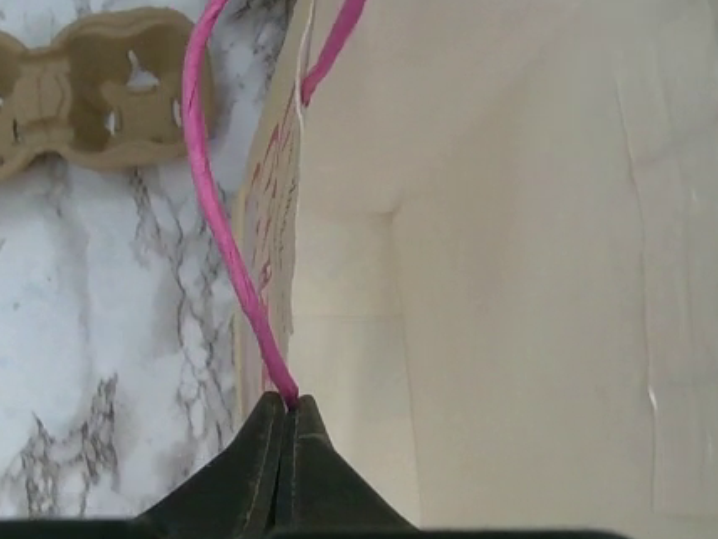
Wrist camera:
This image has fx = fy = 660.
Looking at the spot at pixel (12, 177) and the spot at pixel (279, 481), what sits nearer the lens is the spot at pixel (279, 481).
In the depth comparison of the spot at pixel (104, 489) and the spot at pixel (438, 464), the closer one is the spot at pixel (438, 464).
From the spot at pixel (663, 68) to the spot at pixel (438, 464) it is 8 inches.
